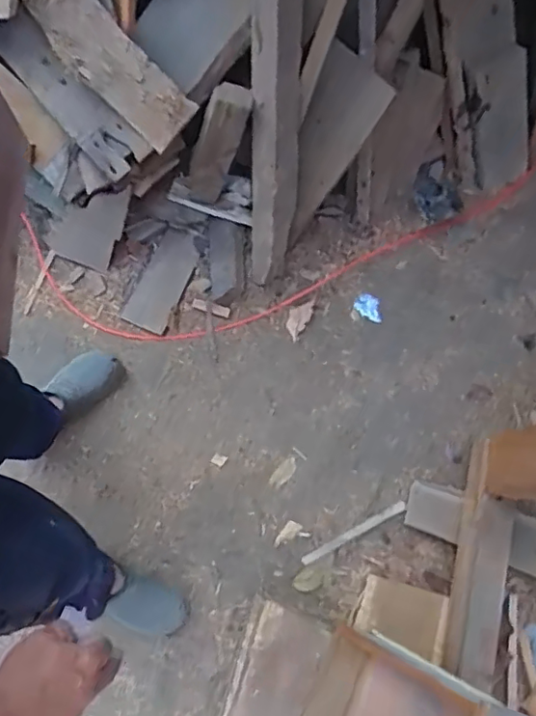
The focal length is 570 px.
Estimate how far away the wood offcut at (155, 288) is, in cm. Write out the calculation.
Edge pixels: (187, 233), (139, 328)
True span: about 24.7 cm
Span in the image = sqrt((187 - 139)^2 + (328 - 233)^2) = 106 px
Distance from the camera = focal length * true span / span in the image = 570 * 24.7 / 106 = 132.8 cm
